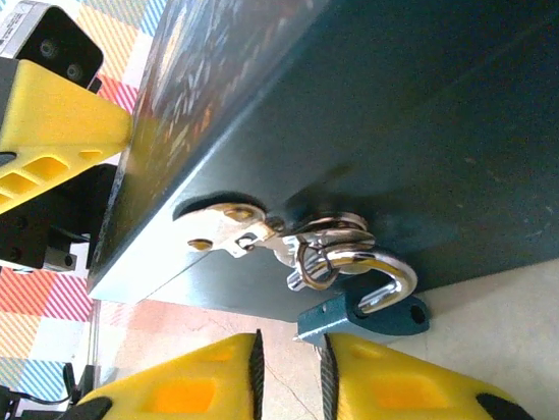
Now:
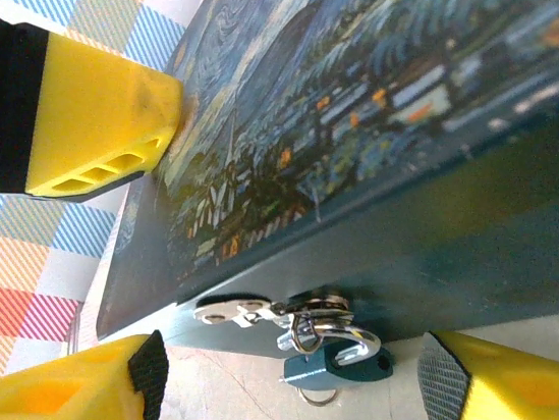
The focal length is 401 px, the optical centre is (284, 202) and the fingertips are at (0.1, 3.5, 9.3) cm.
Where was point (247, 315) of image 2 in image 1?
[241, 240]
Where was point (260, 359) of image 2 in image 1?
[274, 323]
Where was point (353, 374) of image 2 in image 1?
[382, 326]
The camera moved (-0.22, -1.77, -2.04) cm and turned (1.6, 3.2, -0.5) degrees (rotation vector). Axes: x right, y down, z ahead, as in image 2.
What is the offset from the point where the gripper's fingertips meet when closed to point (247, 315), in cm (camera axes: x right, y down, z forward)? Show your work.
Match in image 1: (241, 240)
Lens distortion: small
Corrected for the turn = (241, 240) rotated by (-1.6, -3.2, 0.5) degrees = (218, 251)
Parallax in y = 251 - 315 = -64 px
Pixels from centre = 251 - 202 = 49 px
Depth = (focal length * move down - pixels from centre * move ahead) / parallax = (401 * (-1.77) - 49 * (-2.04)) / (-64) = (-709.77 - (-99.96)) / (-64) = -609.81 / (-64) = 9.5 cm
Right of the camera = (x - centre x) * depth / focal length = (247 - 284) * 9.5 / 401 = -0.9 cm
Down from the camera = (y - centre y) * depth / focal length = (315 - 202) * 9.5 / 401 = 2.7 cm
From the fingertips = (right, down, depth) - fingertips = (-0.9, 2.7, 9.5) - (0.1, 3.5, 9.3) = (-1.0, -0.8, 0.2) cm
Between the fingers? maybe
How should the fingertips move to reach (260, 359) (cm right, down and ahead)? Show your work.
Match in image 1: (274, 323)
Lens distortion: small
Corrected for the turn = (274, 323) rotated by (-1.6, -3.2, 0.5) degrees = (250, 336)
Parallax in y = 336 - 359 = -23 px
Pixels from centre = 336 - 202 = 134 px
Depth = (focal length * move down - pixels from centre * move ahead) / parallax = (401 * (-1.77) - 134 * (-2.04)) / (-23) = (-709.77 - (-273.36)) / (-23) = -436.41 / (-23) = 19.0 cm
Right of the camera = (x - centre x) * depth / focal length = (260 - 284) * 19.0 / 401 = -1.1 cm
Down from the camera = (y - centre y) * depth / focal length = (359 - 202) * 19.0 / 401 = 7.4 cm
From the fingertips = (right, down, depth) - fingertips = (-1.1, 7.4, 19.0) - (0.1, 3.5, 9.3) = (-1.2, 3.9, 9.7) cm
Between the fingers? no
